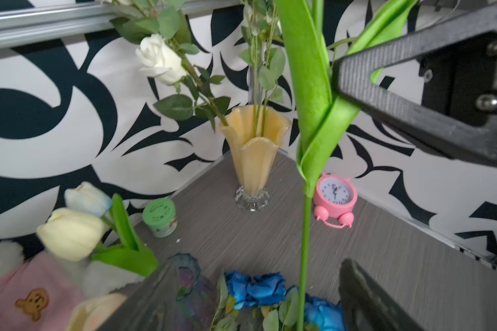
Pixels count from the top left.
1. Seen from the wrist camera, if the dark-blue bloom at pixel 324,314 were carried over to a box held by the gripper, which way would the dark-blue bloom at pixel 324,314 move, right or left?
left
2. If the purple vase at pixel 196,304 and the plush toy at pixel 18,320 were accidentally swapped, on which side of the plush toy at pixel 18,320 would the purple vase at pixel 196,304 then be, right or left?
left
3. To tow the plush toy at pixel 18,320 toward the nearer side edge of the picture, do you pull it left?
yes
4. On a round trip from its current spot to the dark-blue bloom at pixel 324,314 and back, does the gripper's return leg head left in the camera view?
yes
